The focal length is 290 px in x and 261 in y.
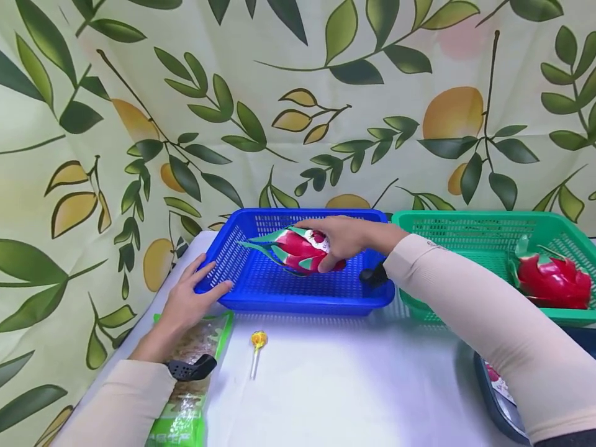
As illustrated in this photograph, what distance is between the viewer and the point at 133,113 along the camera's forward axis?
0.579 meters

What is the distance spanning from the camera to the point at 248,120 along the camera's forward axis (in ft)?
1.875

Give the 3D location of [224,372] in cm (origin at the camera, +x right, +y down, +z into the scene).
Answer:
(-11.9, 27.2, 49.0)

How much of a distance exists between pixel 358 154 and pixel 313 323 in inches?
14.64

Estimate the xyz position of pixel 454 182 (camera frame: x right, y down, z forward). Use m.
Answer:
(0.316, -0.093, 0.553)

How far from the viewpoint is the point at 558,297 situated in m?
0.415

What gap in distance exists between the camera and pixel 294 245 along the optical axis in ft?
1.578

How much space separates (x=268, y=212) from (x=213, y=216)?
0.512 feet

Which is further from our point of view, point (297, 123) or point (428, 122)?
point (297, 123)

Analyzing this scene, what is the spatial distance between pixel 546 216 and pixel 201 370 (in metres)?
0.692

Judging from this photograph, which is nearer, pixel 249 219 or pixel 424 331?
pixel 424 331

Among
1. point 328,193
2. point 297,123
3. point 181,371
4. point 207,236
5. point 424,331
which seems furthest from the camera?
point 207,236

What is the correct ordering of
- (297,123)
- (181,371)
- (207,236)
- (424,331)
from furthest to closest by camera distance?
(207,236)
(297,123)
(424,331)
(181,371)

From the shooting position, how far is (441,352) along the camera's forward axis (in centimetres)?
45.6

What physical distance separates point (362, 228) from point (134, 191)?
39.0 cm

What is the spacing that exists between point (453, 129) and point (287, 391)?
55.3 centimetres

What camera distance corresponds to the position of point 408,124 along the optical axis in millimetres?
503

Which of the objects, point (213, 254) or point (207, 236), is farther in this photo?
point (207, 236)

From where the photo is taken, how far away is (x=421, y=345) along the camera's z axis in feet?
1.545

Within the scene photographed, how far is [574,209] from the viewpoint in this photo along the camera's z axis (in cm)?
54.6

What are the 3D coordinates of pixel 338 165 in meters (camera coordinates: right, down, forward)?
(0.083, -0.133, 0.586)

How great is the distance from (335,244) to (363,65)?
1.038 feet

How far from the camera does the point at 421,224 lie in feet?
2.124
